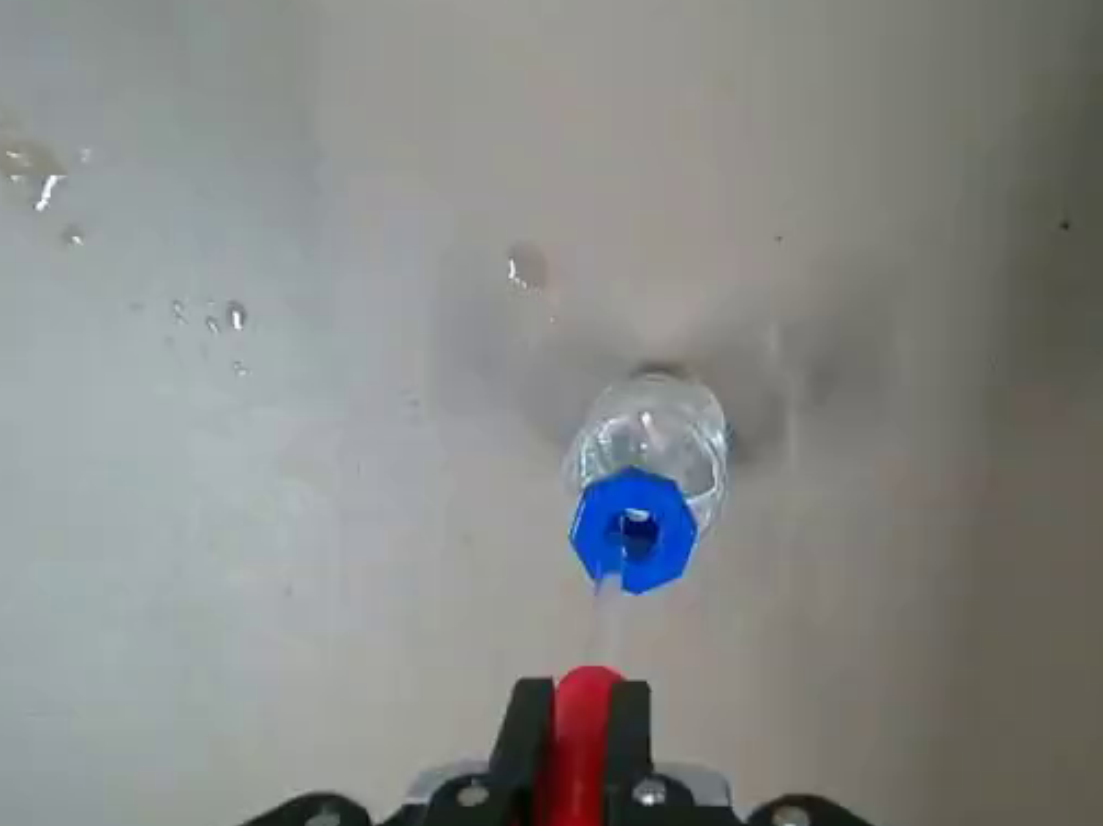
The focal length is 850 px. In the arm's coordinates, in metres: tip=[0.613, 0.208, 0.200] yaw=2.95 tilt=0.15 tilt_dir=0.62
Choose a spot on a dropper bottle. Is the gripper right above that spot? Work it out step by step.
Dropper bottle: pixel (645, 469)
Where the gripper would land: (637, 540)
Gap right in the image ≈ 0.002 m
Gap up in the image ≈ 0.020 m
Image right, in the arm's axes = (cos(yaw), sin(yaw)) = (cos(2.95), sin(2.95)) = (-0.982, 0.190)
Image up, in the arm's axes = (-sin(yaw), cos(yaw)) = (-0.190, -0.982)
Move = gap right × image right + gap up × image up = 0.002 × (-0.982, 0.190) + 0.020 × (-0.190, -0.982) = (-0.006, -0.019) m
Goal = tip + move = (0.613, 0.208) + (-0.006, -0.019) = (0.607, 0.189) m
Distance to move = √((-0.006)² + (-0.019)²) = 0.01992 m
Lined up (within 0.02 m)? 0.01992 < 0.02, so yes
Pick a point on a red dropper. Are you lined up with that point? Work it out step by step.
Red dropper: pixel (580, 737)
Where the gripper would land: (637, 540)
Gap right in the image ≈ 0.001 m
Gap up in the image ≈ 0.004 m
Image right, in the arm's axes = (cos(yaw), sin(yaw)) = (cos(2.95), sin(2.95)) = (-0.982, 0.190)
Image up, in the arm's axes = (-sin(yaw), cos(yaw)) = (-0.190, -0.982)
Move = gap right × image right + gap up × image up = 0.001 × (-0.982, 0.190) + 0.004 × (-0.190, -0.982) = (-0.002, -0.004) m
Goal = tip + move = (0.613, 0.208) + (-0.002, -0.004) = (0.611, 0.204) m
Distance to move = √((-0.002)² + (-0.004)²) = 0.004 m
Lined up (within 0.02 m)? 0.004 < 0.02, so yes
